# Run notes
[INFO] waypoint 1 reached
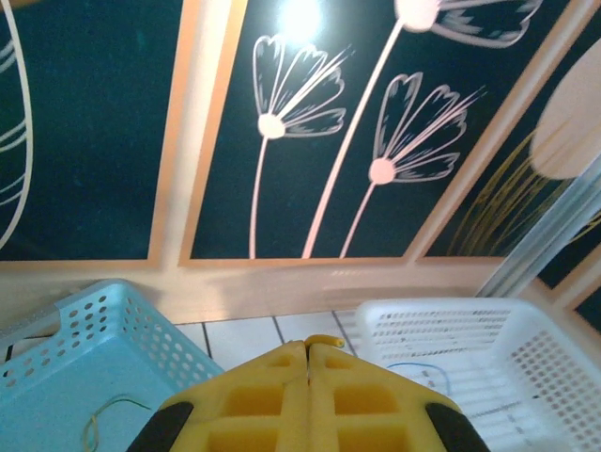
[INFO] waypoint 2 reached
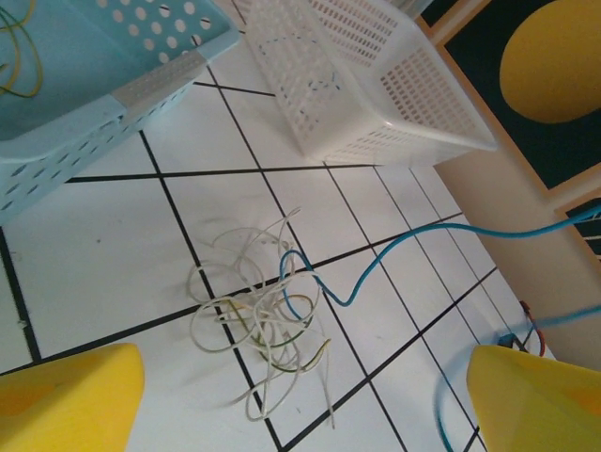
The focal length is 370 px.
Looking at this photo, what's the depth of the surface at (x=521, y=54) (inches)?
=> 23.1 in.
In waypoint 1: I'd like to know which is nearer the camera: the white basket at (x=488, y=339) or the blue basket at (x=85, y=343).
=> The blue basket.
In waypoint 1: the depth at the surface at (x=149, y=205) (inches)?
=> 13.5 in.
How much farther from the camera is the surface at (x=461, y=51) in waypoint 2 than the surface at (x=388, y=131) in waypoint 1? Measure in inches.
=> 10.1 in.
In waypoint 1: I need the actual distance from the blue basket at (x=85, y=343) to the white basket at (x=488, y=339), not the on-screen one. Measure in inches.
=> 22.3 in.
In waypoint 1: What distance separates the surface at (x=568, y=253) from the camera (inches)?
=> 24.2 in.
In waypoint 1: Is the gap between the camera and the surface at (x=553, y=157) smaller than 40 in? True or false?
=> True.
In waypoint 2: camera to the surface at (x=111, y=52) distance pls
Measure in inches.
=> 11.5 in.
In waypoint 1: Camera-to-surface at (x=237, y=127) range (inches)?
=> 12.7 in.
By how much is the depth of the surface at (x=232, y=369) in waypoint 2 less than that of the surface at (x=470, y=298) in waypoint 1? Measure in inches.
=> 12.0 in.
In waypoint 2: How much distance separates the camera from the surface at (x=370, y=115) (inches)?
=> 11.9 in.
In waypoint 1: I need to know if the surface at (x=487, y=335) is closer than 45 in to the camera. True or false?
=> True.
